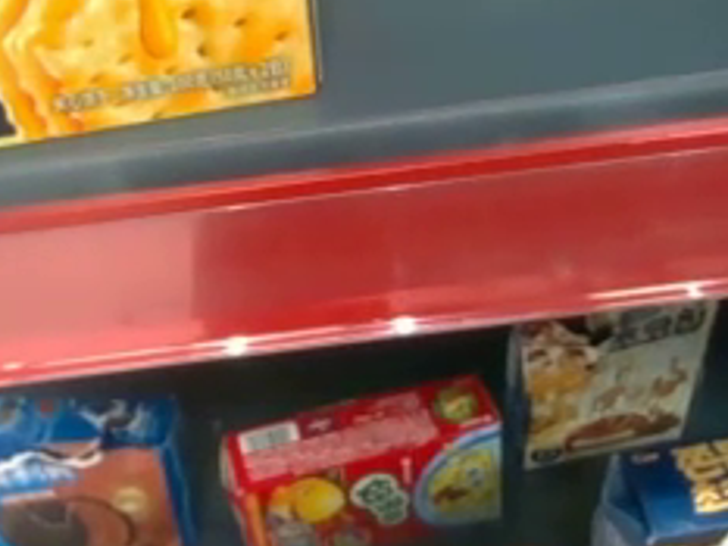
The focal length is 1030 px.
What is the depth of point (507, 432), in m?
0.585
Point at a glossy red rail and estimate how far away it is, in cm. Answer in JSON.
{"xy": [479, 244], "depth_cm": 22.7}
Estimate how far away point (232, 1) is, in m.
0.212
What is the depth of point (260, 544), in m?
0.551
